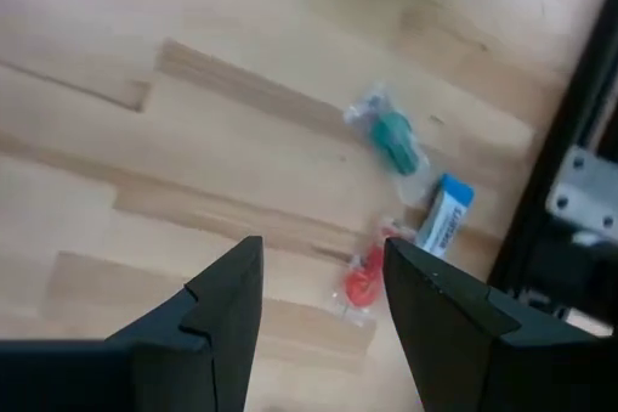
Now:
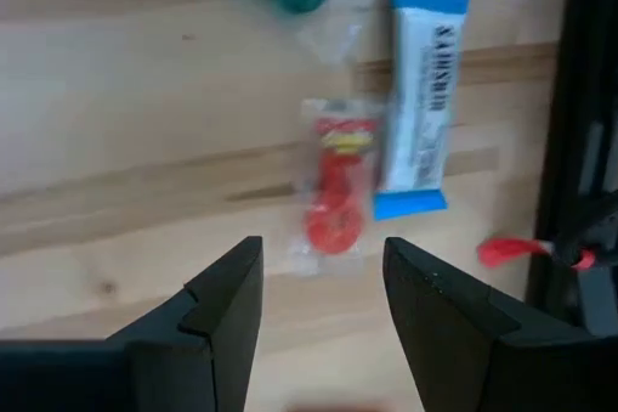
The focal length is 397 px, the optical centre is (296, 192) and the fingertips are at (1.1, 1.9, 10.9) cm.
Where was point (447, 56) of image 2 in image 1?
[455, 223]
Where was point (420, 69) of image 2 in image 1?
[442, 223]
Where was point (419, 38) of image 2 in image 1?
[447, 208]
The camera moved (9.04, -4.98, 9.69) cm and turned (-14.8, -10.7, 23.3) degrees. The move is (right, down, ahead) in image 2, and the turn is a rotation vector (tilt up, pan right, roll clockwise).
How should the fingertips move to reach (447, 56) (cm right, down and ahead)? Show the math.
In image 1: (455, 223)
Lens distortion: small
Without the rotation = (455, 223) rotated by (14.8, 10.7, -23.3) degrees = (532, 28)
Disparity in x = 532 - 447 = 85 px
Pixels from centre = 532 - 296 = 236 px
Depth = (focal length * move right - pixels from centre * move ahead) / disparity = (397 * 9.04 - 236 * 9.69) / 85 = (3588.88 - 2286.84) / 85 = 1302.04 / 85 = 15.3 cm
Right of the camera = (x - centre x) * depth / focal length = (447 - 296) * 15.3 / 397 = 5.8 cm
Down from the camera = (y - centre y) * depth / focal length = (56 - 192) * 15.3 / 397 = -5.2 cm
Offset = (right, down, depth) - fingertips = (5.8, -5.2, 15.3) - (1.1, 1.9, 10.9) = (4.7, -7.1, 4.4) cm
Is that point where the fingertips would close? no
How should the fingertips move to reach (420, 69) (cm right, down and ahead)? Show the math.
In image 1: (442, 223)
Lens distortion: small
Without the rotation = (442, 223) rotated by (14.8, 10.7, -23.3) degrees = (517, 35)
Disparity in x = 517 - 420 = 97 px
Pixels from centre = 517 - 296 = 221 px
Depth = (focal length * move right - pixels from centre * move ahead) / disparity = (397 * 9.04 - 221 * 9.69) / 97 = (3588.88 - 2141.49) / 97 = 1447.39 / 97 = 14.9 cm
Right of the camera = (x - centre x) * depth / focal length = (420 - 296) * 14.9 / 397 = 4.7 cm
Down from the camera = (y - centre y) * depth / focal length = (69 - 192) * 14.9 / 397 = -4.6 cm
Offset = (right, down, depth) - fingertips = (4.7, -4.6, 14.9) - (1.1, 1.9, 10.9) = (3.6, -6.5, 4.0) cm
Is that point where the fingertips would close? no
